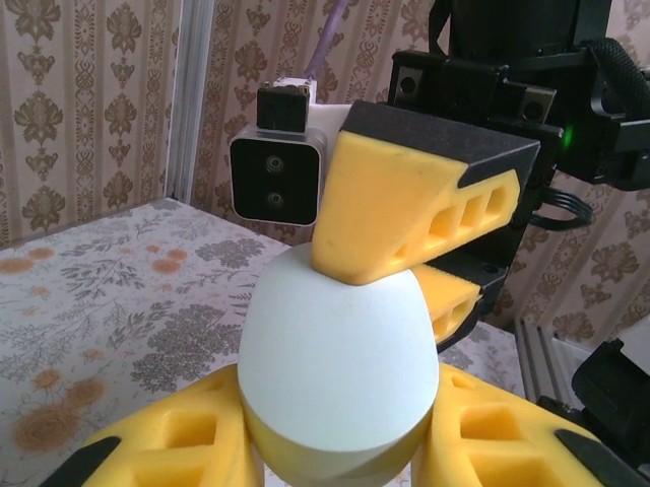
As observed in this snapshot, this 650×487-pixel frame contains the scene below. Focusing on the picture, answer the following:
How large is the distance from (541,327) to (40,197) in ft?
2.79

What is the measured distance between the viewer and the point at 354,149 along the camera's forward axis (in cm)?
9.6

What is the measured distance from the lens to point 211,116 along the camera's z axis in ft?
2.61

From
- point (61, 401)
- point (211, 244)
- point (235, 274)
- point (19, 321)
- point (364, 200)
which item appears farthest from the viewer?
point (211, 244)

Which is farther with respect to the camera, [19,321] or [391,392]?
[19,321]

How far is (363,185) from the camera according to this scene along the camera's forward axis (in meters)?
0.09

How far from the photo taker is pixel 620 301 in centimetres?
64.7

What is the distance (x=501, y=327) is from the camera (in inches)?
28.75

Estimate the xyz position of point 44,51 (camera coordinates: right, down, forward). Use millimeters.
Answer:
(-377, -256, 520)

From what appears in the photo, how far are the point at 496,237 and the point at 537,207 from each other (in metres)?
0.02

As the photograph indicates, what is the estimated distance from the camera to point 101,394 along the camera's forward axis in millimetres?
366

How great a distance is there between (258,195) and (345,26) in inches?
23.09

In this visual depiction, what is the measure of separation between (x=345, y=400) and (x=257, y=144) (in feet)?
0.42

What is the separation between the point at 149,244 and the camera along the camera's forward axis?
0.63 metres

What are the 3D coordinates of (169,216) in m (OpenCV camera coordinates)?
(-0.296, -0.051, 0.733)

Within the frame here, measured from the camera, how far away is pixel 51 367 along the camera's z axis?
1.241 ft

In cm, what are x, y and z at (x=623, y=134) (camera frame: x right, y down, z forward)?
(14.7, -5.5, 19.5)

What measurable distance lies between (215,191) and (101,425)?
580 mm

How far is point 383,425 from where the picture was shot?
0.07 metres

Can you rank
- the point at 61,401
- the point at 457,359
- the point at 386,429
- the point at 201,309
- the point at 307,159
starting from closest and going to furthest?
the point at 386,429 < the point at 307,159 < the point at 61,401 < the point at 201,309 < the point at 457,359

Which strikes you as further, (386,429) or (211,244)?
(211,244)

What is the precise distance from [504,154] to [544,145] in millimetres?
38
